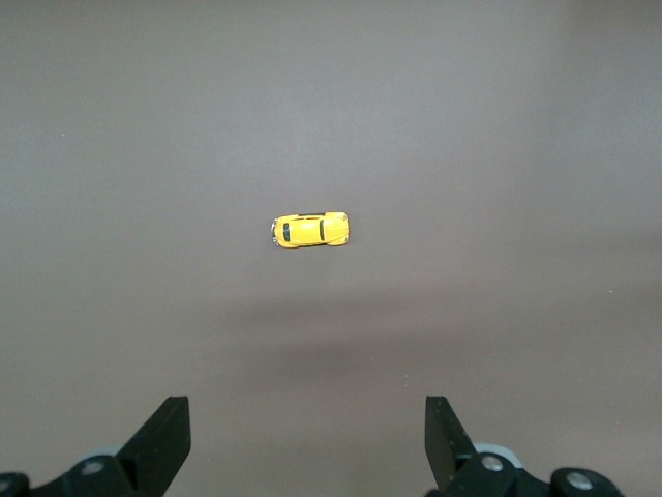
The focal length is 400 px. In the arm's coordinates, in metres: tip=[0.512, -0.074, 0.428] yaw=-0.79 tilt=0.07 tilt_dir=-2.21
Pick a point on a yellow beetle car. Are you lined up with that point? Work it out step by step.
Yellow beetle car: at (327, 228)
Where the gripper would land: (324, 249)
Error right in the picture ≈ 0.006 m
Error up in the picture ≈ 0.034 m
Picture right, in the arm's axes = (cos(yaw), sin(yaw)) = (cos(-0.79), sin(-0.79)) = (0.704, -0.710)
Picture up, in the arm's axes = (-sin(yaw), cos(yaw)) = (0.710, 0.704)
Move = error right · picture right + error up · picture up = 0.006 · (0.704, -0.710) + 0.034 · (0.710, 0.704) = (0.028, 0.020) m
New position = tip + move = (0.512, -0.074) + (0.028, 0.020) = (0.540, -0.054) m
Length of the move = √(0.028² + 0.020²) = 0.034 m
Lined up (within 0.02 m)? 0.034 ≥ 0.02, so no
